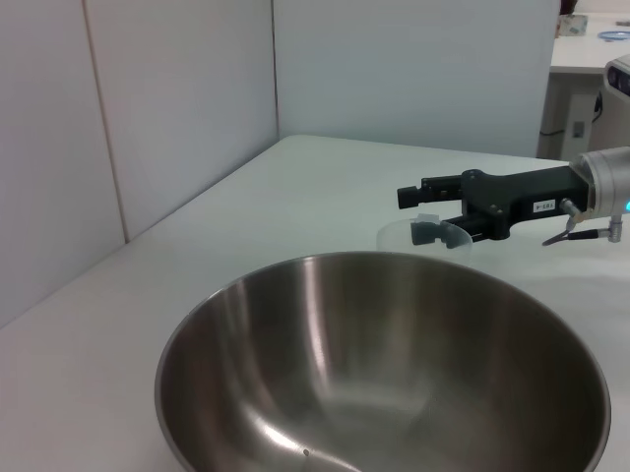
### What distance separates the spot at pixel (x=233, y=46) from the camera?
77.0 centimeters

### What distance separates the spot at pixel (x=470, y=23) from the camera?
81.7 centimeters

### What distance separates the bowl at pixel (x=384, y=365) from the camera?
40.5 centimeters

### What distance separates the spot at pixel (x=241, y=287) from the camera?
37.0 centimeters

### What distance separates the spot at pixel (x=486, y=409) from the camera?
36.7 centimeters

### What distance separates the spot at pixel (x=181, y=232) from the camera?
64.1 centimeters

